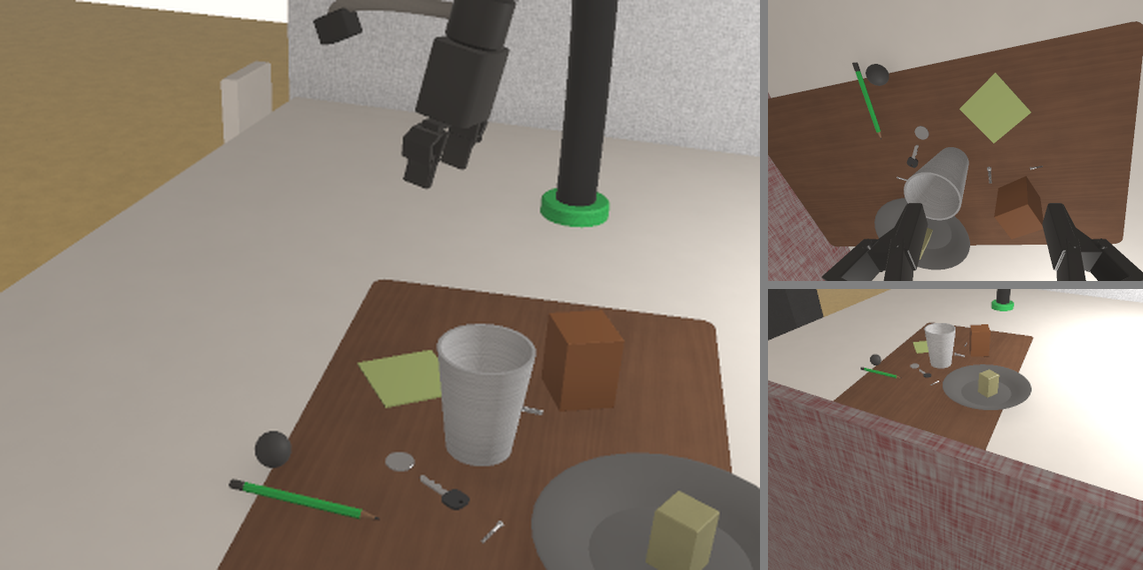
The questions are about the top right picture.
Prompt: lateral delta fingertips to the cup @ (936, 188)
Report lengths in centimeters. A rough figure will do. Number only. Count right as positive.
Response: -8

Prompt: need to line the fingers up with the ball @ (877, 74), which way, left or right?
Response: left

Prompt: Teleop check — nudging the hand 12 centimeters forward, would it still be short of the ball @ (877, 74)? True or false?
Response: True

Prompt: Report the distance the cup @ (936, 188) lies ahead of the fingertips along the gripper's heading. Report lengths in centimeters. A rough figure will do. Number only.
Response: 15

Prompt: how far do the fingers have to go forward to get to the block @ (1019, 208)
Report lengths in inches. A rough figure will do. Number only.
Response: 4

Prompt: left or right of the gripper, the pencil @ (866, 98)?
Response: left

